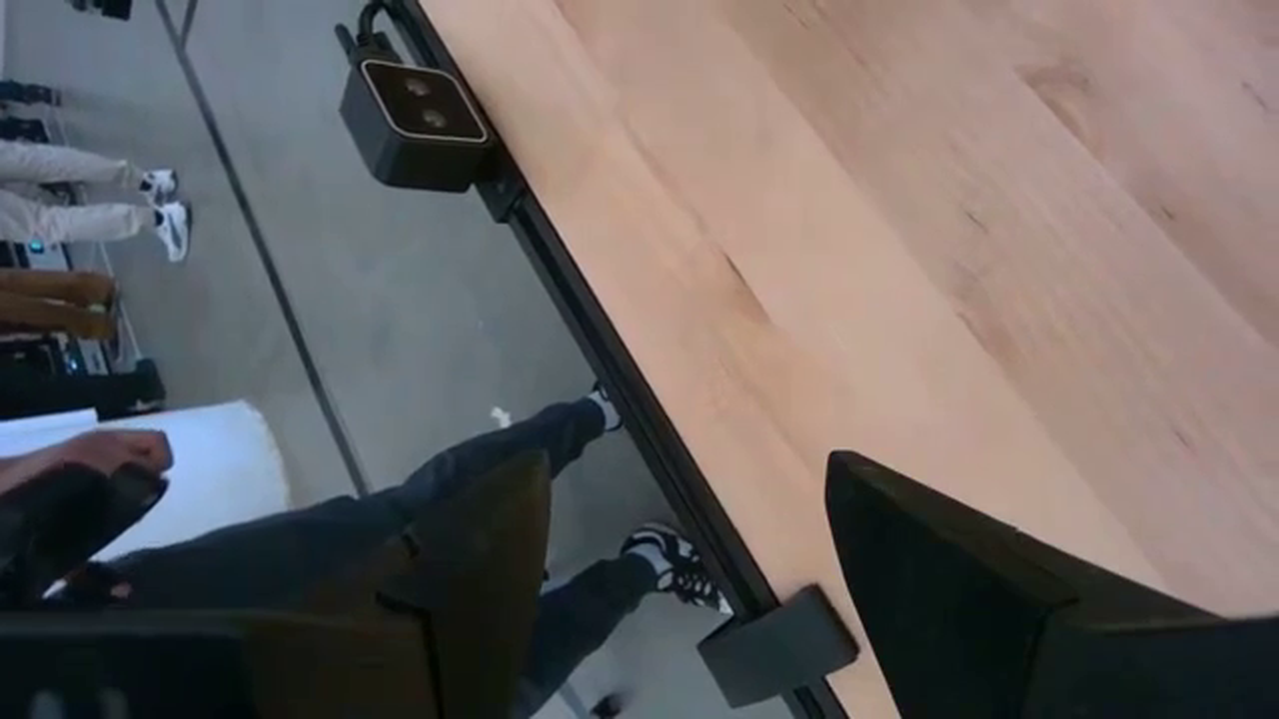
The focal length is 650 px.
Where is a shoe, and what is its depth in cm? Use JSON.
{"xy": [654, 540], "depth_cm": 123.3}
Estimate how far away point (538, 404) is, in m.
1.466
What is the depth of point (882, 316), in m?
0.190
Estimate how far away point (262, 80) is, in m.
2.132
